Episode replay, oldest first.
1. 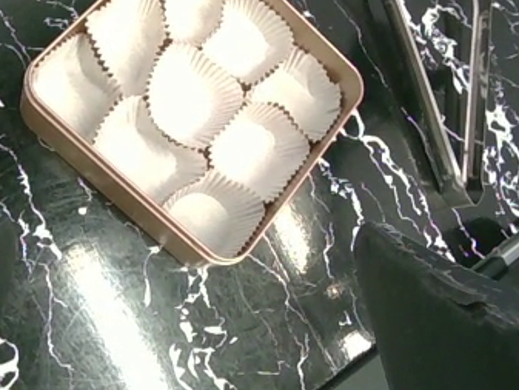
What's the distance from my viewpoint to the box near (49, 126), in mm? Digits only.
369
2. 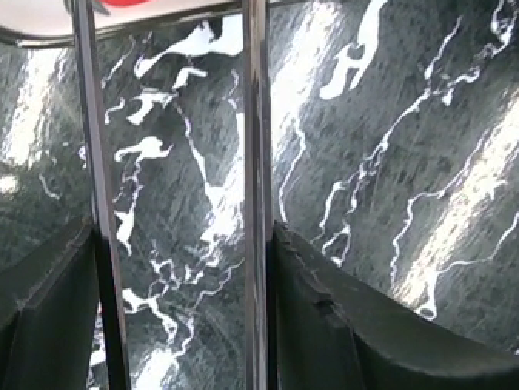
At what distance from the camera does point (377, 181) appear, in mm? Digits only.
258
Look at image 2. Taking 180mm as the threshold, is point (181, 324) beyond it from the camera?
yes
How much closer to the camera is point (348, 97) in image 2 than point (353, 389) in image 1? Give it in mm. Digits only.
230
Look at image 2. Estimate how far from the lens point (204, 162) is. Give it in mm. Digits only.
248
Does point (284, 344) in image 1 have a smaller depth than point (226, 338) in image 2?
no
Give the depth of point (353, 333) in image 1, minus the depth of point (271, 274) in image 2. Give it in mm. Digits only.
342
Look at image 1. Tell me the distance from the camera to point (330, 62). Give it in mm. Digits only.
465
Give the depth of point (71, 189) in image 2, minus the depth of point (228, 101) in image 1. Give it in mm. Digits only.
-186
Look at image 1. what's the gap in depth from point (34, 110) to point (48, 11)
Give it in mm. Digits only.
56
